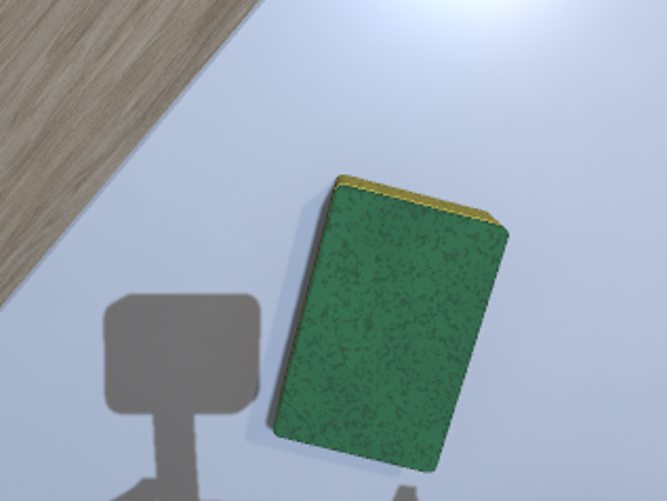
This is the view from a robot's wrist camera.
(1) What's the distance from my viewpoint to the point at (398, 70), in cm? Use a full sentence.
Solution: The camera is separated from the point at (398, 70) by 31.8 cm.
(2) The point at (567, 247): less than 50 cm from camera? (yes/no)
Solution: Yes
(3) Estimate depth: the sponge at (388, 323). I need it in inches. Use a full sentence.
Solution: In this image, the depth of the sponge at (388, 323) is roughly 11.9 in.
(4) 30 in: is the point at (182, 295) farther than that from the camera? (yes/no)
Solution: No
